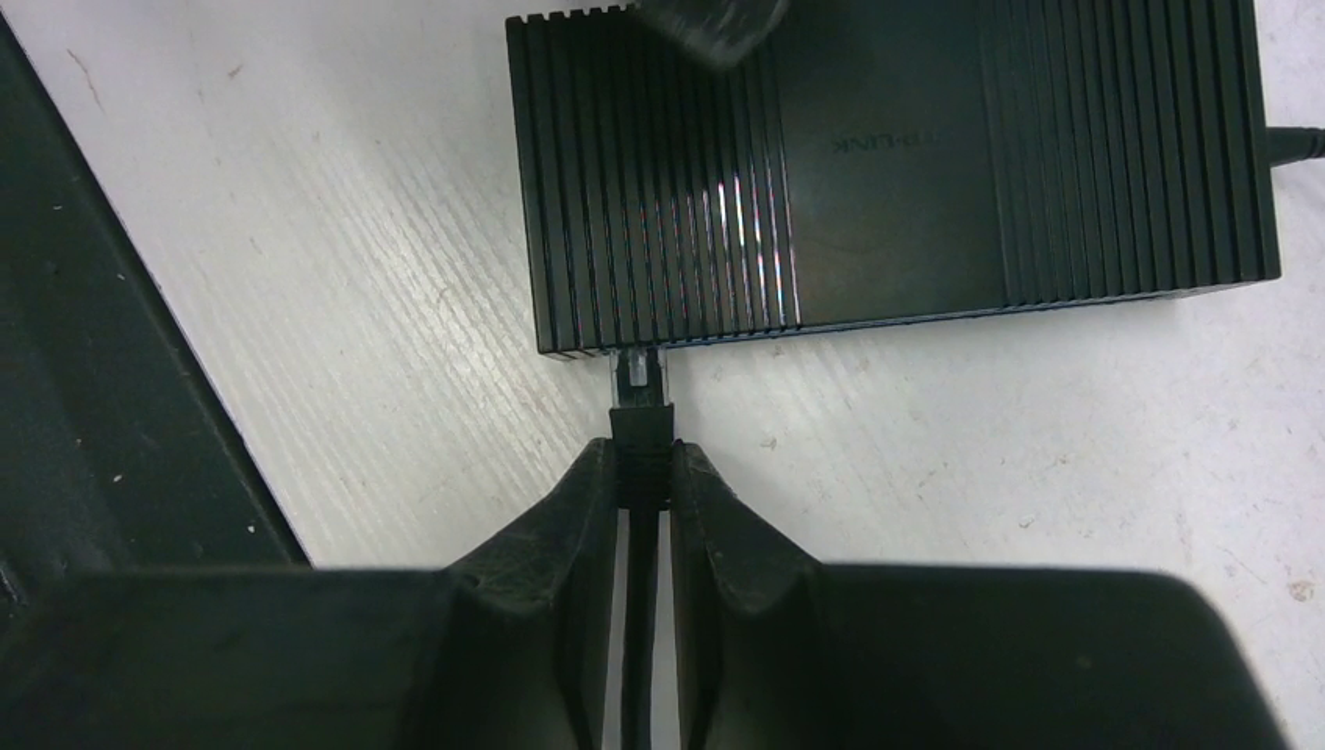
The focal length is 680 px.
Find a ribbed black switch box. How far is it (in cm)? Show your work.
Pixel: (958, 157)
Opposite edges: (524, 188), (1263, 118)
Apparent span = √((1263 − 524)² + (188 − 118)²) = 742 px
Real span ≈ 13.8 cm
Depth = focal length × real span / apparent span = 680 × 13.8 / 742 = 12.6 cm
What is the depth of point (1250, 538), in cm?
14.9
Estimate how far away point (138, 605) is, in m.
0.032
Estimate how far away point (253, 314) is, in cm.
15.9
